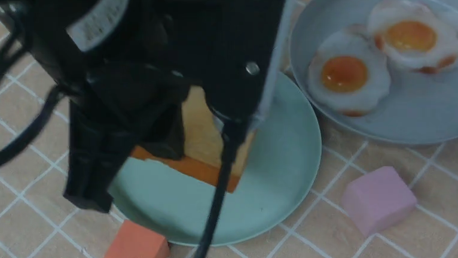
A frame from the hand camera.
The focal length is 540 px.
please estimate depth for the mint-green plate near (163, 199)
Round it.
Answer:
About 45 cm.
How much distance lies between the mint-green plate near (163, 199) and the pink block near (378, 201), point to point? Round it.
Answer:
Around 16 cm.
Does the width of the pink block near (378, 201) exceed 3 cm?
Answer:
Yes
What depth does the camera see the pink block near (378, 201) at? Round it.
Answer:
Looks like 39 cm.
